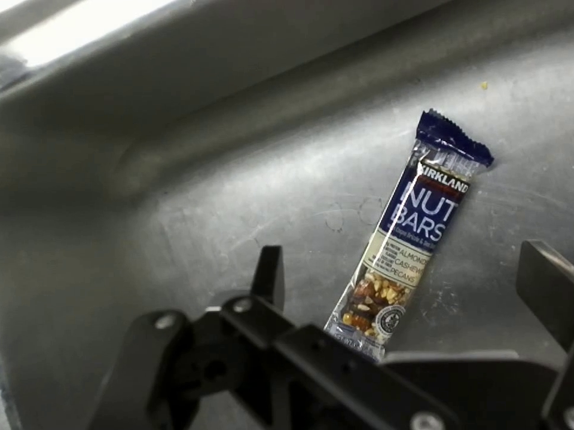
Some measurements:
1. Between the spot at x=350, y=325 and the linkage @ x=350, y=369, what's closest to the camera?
the linkage @ x=350, y=369
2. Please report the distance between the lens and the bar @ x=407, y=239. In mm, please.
about 247 mm
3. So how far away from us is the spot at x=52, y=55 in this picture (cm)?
about 17.8 cm
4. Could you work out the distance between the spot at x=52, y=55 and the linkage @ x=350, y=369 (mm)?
about 168 mm
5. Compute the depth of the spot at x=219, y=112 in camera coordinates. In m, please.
about 0.272 m
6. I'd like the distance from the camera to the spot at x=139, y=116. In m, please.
about 0.247 m
